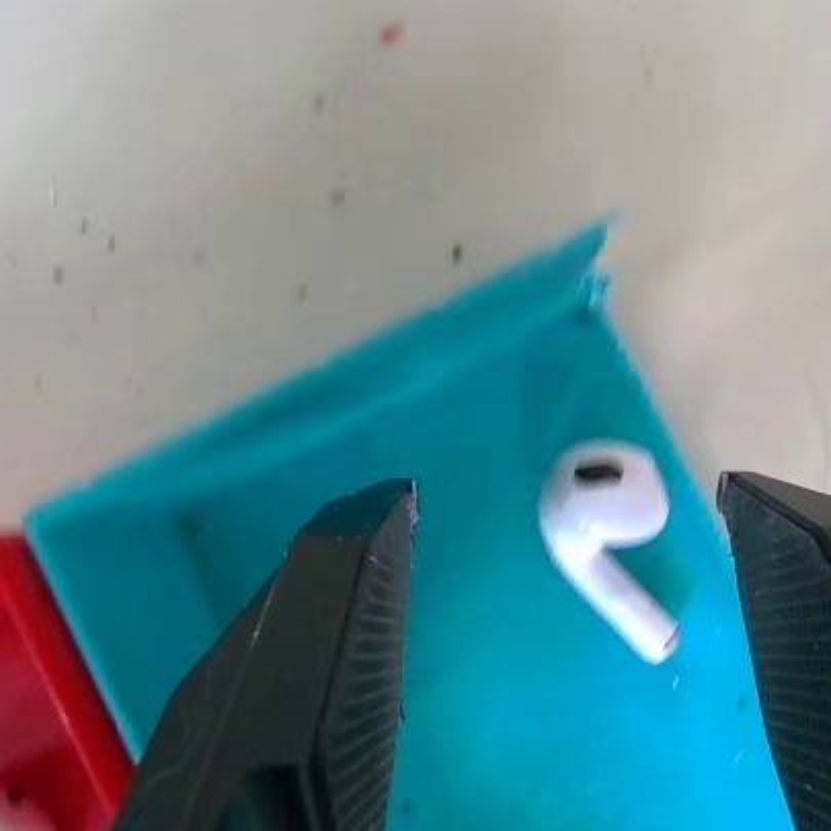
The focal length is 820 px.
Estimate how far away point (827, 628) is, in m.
0.07
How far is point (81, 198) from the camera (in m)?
0.14
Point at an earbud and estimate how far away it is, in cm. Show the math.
Position in the image: (604, 497)
Edge pixels: (598, 441), (613, 627)
Size in the image = √((613 − 598)² + (627 − 441)²) = 187 px
Real size ≈ 2.8 cm
Depth = focal length × real size ÷ size in the image = 820 × 2.8 ÷ 187 = 12.3 cm
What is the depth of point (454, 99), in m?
0.14
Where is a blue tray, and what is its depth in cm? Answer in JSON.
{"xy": [579, 780], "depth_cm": 12.8}
